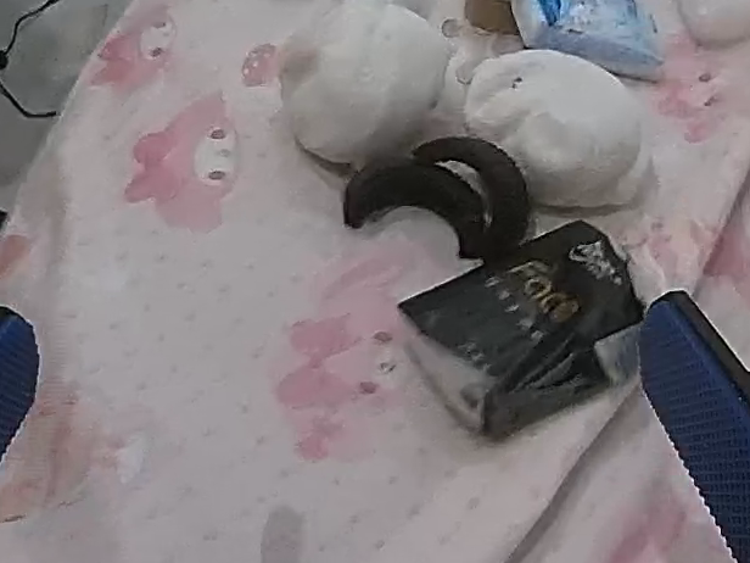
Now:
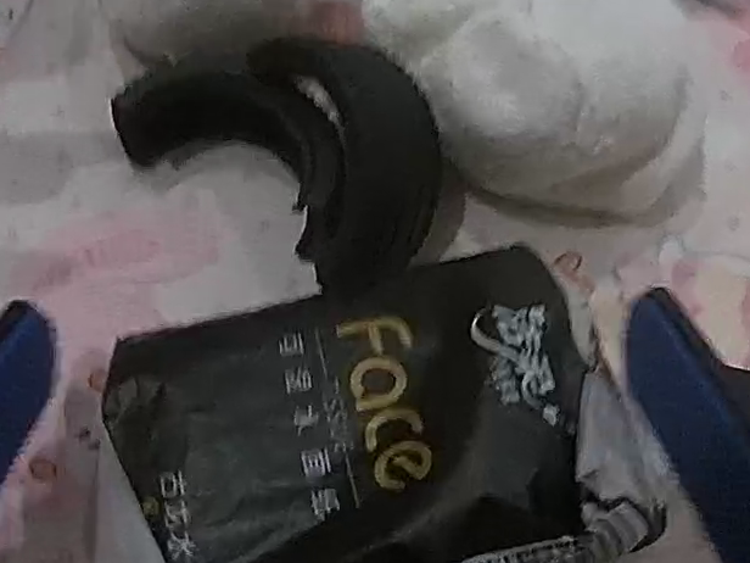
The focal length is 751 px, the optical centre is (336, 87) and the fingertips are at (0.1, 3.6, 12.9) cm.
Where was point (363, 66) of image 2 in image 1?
[481, 149]
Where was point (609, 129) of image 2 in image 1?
[608, 157]
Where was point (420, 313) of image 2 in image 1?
[545, 256]
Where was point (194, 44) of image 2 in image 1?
[375, 152]
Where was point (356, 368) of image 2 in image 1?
[525, 284]
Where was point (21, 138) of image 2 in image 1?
[273, 223]
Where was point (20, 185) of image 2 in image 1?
[286, 249]
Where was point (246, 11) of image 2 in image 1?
[403, 129]
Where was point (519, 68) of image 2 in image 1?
[559, 135]
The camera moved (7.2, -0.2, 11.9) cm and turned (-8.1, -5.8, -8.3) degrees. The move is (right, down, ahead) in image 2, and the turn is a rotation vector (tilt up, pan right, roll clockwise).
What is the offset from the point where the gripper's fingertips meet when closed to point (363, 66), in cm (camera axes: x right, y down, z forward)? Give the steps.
In image 1: (481, 149)
Lens distortion: small
Without the rotation = (481, 149) rotated by (8.1, 5.8, 8.3) degrees = (558, 69)
Shift in x = 558 - 363 = 195 px
Pixels from centre = 558 - 336 = 222 px
Depth = (focal length × move right - pixels from centre × move ahead) / shift = (751 × 7.2 - 222 × 11.9) / 195 = (5407.2 - 2641.8) / 195 = 2765.4 / 195 = 14.2 cm
Right of the camera = (x - centre x) × depth / focal length = (363 - 336) × 14.2 / 751 = 0.5 cm
Down from the camera = (y - centre y) × depth / focal length = (66 - 87) × 14.2 / 751 = -0.4 cm
Offset = (right, down, depth) - fingertips = (0.5, -0.4, 14.2) - (0.1, 3.6, 12.9) = (0.4, -4.0, 1.3) cm
Between the fingers? no
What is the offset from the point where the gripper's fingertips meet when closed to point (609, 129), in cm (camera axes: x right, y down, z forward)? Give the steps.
In image 1: (608, 157)
Lens distortion: too large to triangulate
Depth ≈ 12.7 cm
Right of the camera ≈ 4.9 cm
Down from the camera ≈ 0.7 cm
Offset = (right, down, depth) - fingertips = (4.9, 0.7, 12.7) - (0.1, 3.6, 12.9) = (4.8, -2.9, -0.2) cm
Between the fingers? no
